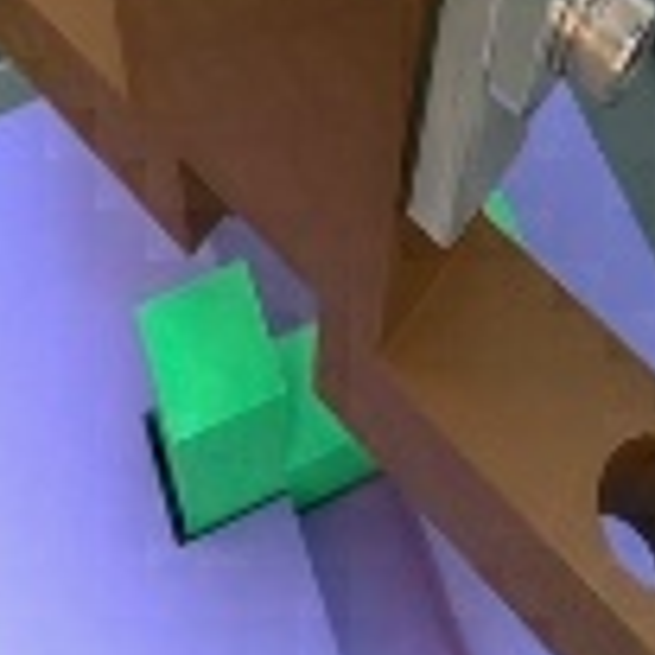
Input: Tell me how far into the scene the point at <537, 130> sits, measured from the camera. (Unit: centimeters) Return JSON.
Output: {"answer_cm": 34}
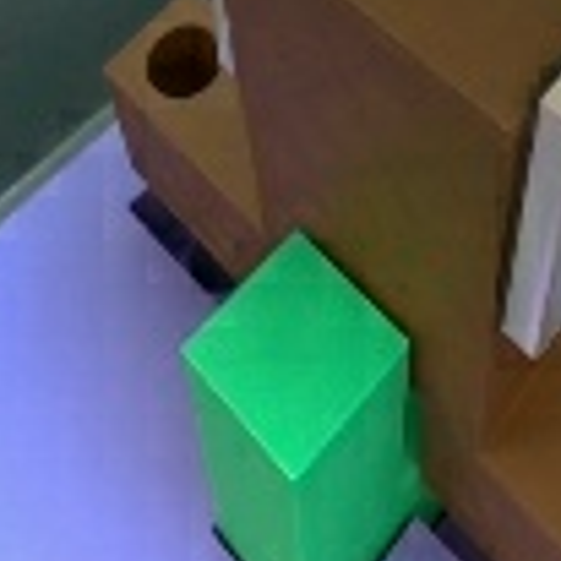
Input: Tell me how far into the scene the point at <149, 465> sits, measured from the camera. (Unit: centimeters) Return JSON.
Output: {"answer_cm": 21}
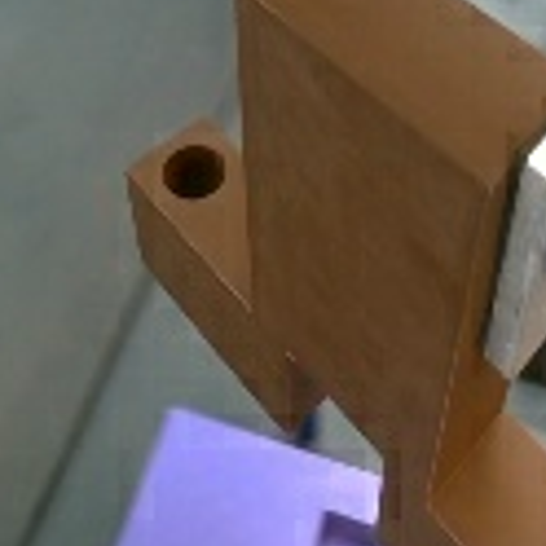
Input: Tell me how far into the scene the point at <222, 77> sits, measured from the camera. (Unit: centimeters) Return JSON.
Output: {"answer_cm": 63}
